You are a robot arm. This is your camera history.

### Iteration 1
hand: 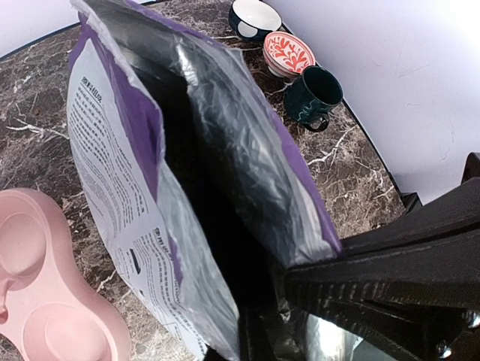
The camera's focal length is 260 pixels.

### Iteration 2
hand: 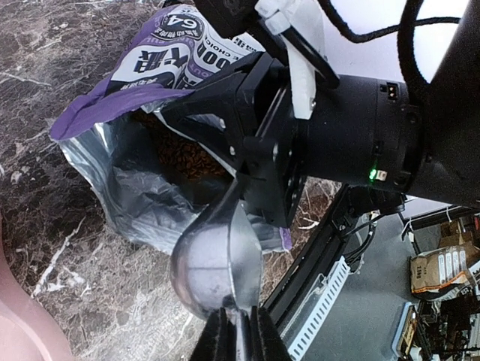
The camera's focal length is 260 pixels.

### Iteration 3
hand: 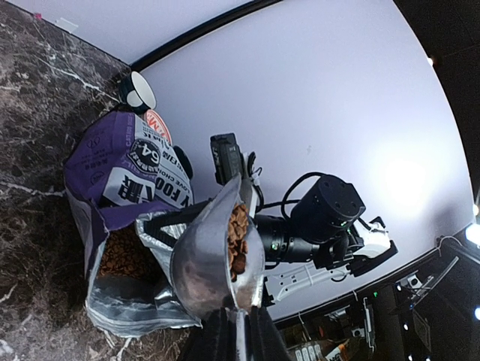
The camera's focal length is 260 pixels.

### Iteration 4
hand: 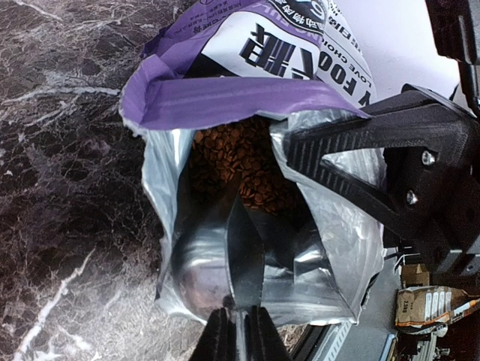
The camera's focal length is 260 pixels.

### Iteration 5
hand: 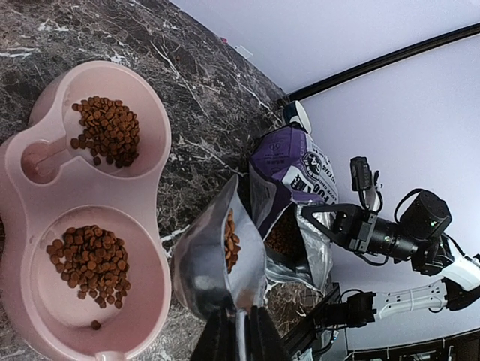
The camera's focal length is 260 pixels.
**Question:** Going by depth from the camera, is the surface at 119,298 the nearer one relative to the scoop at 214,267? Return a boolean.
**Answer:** false

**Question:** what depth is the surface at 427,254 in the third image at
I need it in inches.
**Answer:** It's roughly 27.3 inches from the lens.

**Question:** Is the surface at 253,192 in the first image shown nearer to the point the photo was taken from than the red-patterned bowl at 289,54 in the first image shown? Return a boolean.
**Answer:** true

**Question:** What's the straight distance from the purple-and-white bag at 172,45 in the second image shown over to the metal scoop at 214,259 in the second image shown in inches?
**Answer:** Close to 7.5 inches.

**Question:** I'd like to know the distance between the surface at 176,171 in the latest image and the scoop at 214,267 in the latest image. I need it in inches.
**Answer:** I'd say 10.3 inches.

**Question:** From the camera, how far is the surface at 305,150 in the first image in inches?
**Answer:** It's 18.5 inches away.

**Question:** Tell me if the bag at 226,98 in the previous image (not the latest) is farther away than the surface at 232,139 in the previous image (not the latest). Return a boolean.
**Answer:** false

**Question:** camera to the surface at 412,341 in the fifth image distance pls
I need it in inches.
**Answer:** Roughly 24.0 inches from the viewpoint.

